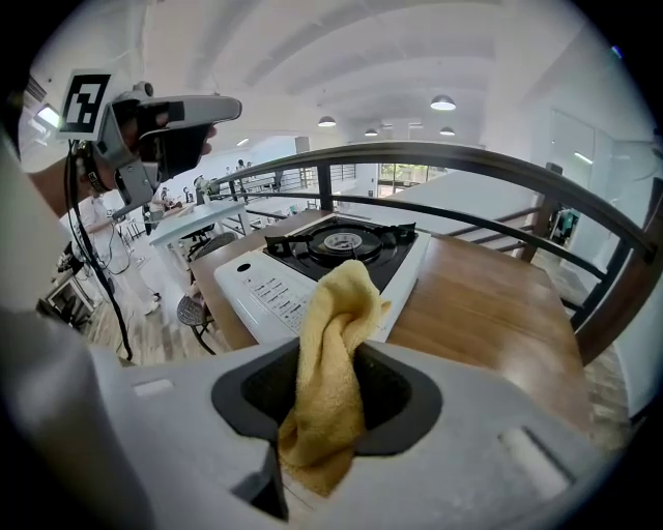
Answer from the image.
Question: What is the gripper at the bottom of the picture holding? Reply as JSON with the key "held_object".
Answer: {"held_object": "yellow cloth"}

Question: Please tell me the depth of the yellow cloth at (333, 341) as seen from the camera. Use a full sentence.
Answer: The yellow cloth at (333, 341) sits 86 mm from the camera.

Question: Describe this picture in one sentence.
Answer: A wide-angle view from a gripper shows a yellow cloth in its jaws in front of a portable stove on a wooden table, with another hand-held device at the left and a bright, white-walled room behind.

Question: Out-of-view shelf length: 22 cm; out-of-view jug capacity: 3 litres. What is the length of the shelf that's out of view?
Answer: 22 cm

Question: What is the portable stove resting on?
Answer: A wooden table

